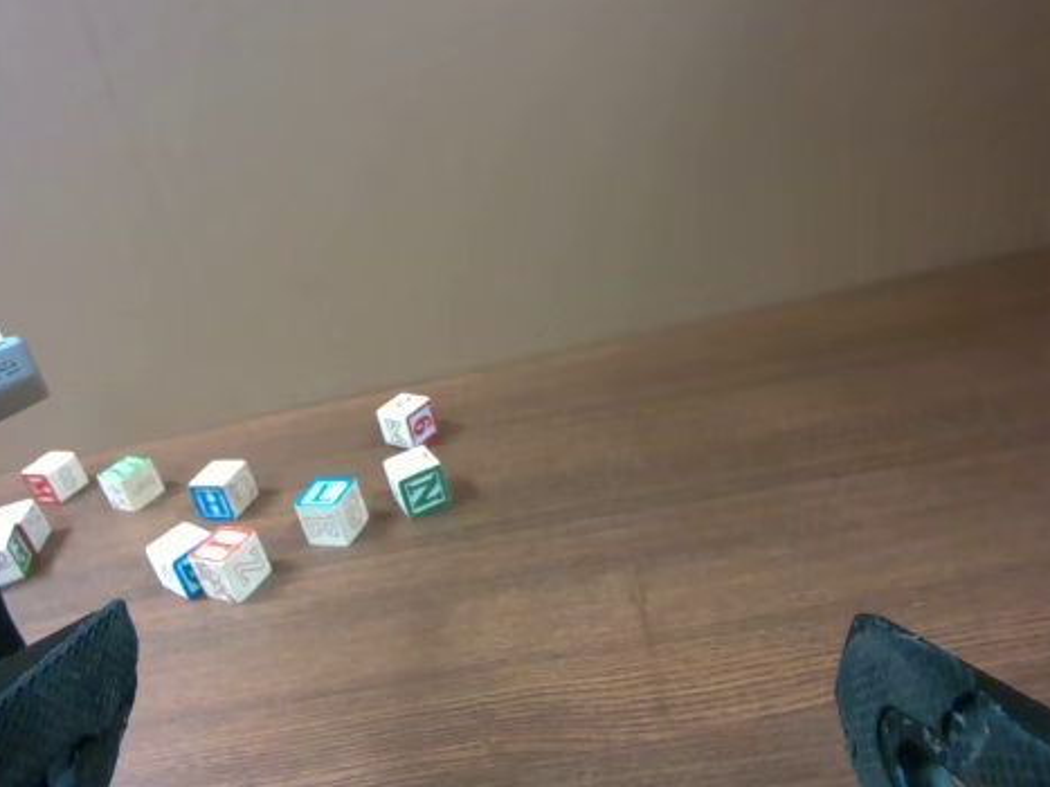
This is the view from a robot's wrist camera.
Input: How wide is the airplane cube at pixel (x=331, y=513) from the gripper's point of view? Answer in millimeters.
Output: 39 mm wide.
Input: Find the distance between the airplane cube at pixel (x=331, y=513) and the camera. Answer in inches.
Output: I'd say 17.1 in.
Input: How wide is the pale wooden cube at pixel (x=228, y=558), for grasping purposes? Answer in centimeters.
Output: Close to 3.9 cm.
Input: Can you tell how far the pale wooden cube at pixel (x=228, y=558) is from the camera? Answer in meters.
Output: Roughly 0.409 m from the viewpoint.
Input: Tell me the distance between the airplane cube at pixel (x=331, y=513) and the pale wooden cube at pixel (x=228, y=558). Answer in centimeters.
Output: Estimated: 6.3 cm.
